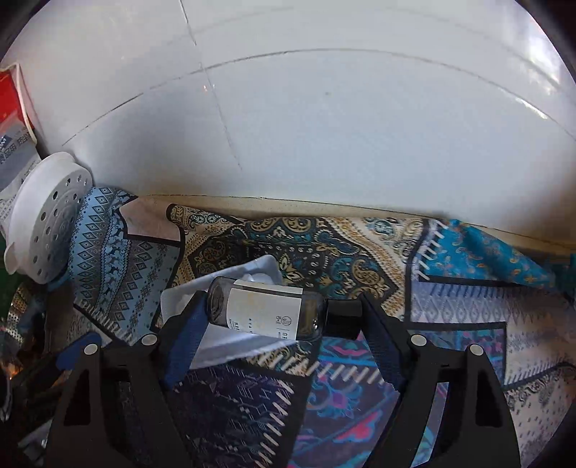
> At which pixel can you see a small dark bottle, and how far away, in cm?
<266, 311>, 10.1 centimetres
